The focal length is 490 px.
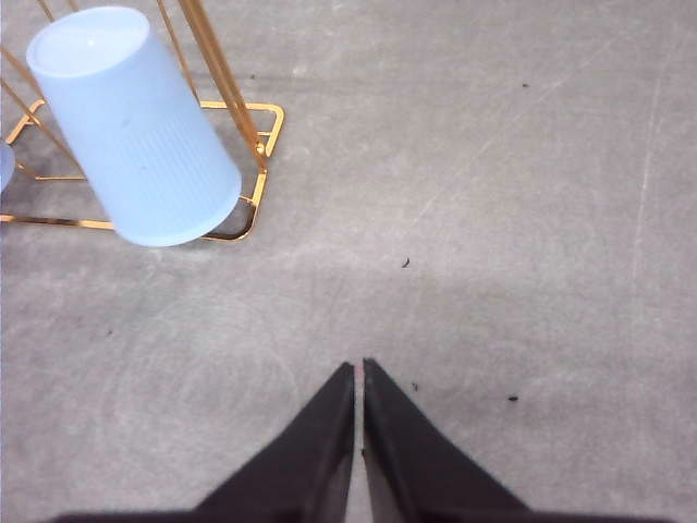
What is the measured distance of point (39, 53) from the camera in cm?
22.2

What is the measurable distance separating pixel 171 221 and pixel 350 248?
0.370 ft

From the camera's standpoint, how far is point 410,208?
1.117 ft

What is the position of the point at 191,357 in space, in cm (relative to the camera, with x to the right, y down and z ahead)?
(-10.2, 6.0, 30.2)

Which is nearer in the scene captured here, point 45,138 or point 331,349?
point 331,349

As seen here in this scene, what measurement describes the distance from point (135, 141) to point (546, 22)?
1.159 ft

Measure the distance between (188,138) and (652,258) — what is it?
0.280m

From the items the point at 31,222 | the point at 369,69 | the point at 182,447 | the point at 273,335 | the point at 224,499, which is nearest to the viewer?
the point at 224,499

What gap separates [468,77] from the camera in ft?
1.304

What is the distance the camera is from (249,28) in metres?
0.460

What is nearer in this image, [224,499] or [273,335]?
[224,499]

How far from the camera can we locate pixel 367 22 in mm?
447

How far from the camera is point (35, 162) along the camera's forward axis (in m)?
0.403

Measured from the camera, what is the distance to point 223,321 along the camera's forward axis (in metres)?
0.312

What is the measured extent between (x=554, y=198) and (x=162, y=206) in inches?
9.73

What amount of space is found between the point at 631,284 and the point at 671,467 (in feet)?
0.335

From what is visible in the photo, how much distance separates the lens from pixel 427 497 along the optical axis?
0.068 meters

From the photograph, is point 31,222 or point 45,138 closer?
point 31,222

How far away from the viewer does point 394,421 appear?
0.091 m

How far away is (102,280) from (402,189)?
0.216m

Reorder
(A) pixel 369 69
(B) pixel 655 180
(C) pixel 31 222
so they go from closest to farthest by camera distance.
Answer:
(B) pixel 655 180, (C) pixel 31 222, (A) pixel 369 69

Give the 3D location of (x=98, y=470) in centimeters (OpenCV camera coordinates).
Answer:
(-14.4, 11.6, 27.4)

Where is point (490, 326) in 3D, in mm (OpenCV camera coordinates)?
(79, 39, 293)
